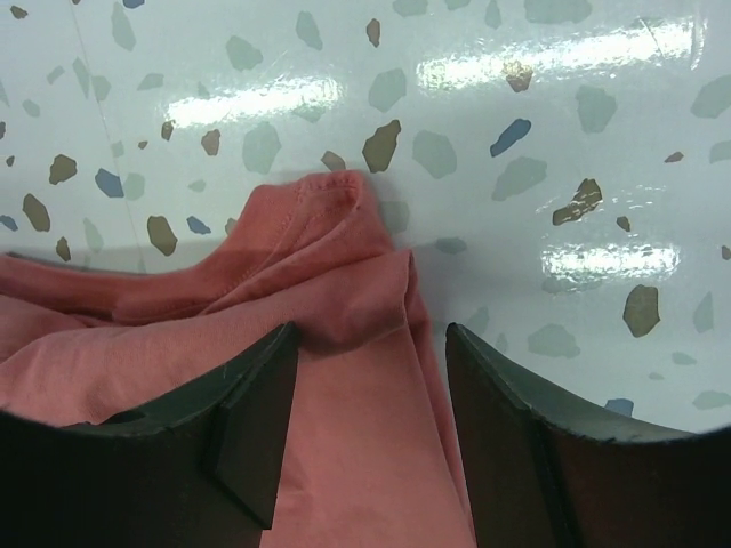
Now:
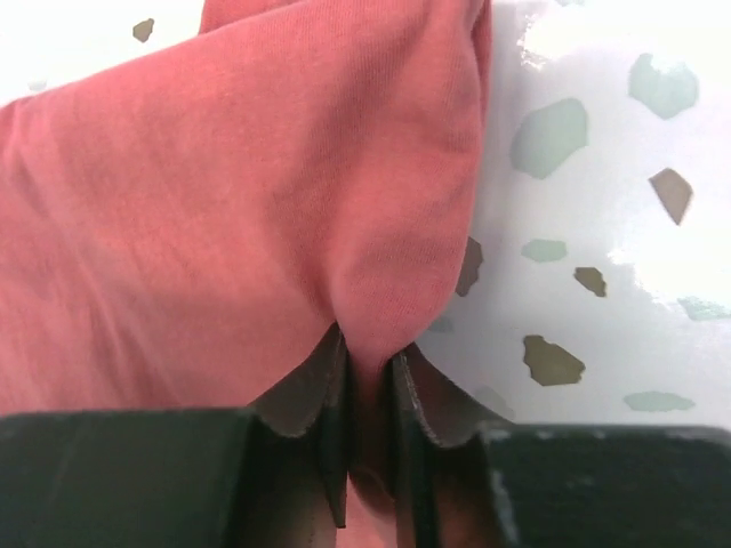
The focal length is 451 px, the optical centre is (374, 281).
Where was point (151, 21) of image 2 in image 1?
[2, 125]
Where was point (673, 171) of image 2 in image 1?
[329, 152]
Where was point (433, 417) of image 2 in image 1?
on the gripper
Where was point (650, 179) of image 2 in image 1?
[320, 159]
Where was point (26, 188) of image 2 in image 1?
out of view
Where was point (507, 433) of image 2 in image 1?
on the gripper
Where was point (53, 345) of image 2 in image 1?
out of view
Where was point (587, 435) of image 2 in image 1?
on the gripper
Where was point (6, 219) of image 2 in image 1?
out of view
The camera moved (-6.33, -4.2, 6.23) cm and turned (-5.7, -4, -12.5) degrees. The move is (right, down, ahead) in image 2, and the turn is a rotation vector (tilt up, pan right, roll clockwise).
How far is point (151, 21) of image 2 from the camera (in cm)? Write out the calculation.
Match in image 1: (2, 125)
Lens distortion: small
Corrected for the turn = (2, 125) rotated by (5.7, 4, 12.5) degrees = (82, 8)
Shift in x = 82 − 151 = -69 px
Pixels from centre = 82 − 374 = -292 px
Depth = (focal length × move right − pixels from centre × move ahead) / shift = (451 × (-6.33) − (-292) × 6.23) / (-69) = (-2854.83 − (-1819.16)) / (-69) = -1035.67 / (-69) = 15.0 cm
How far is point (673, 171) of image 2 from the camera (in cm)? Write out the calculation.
Match in image 1: (329, 152)
Lens distortion: small
Corrected for the turn = (329, 152) rotated by (5.7, 4, 12.5) degrees = (394, 99)
Shift in x = 394 − 673 = -279 px
Pixels from centre = 394 − 374 = 20 px
Depth = (focal length × move right − pixels from centre × move ahead) / shift = (451 × (-6.33) − 20 × 6.23) / (-279) = (-2854.83 − 124.6) / (-279) = -2979.43 / (-279) = 10.7 cm
